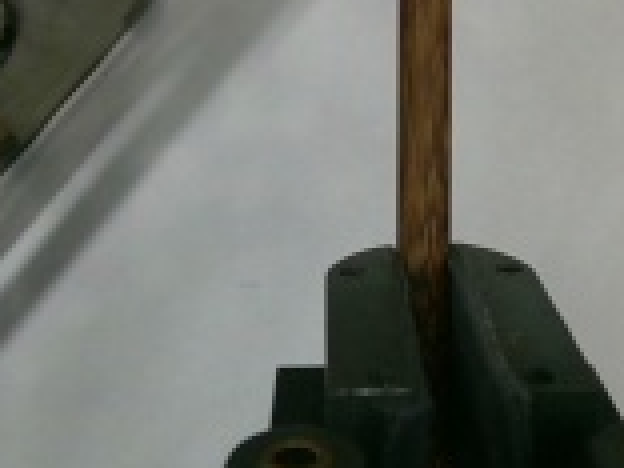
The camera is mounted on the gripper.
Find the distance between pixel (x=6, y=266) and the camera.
17.9 cm
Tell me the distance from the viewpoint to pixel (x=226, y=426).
17.0 cm
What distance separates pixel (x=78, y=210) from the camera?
18.2 cm
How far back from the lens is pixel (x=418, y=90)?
8.9 cm
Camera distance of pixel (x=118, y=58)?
19.0 cm
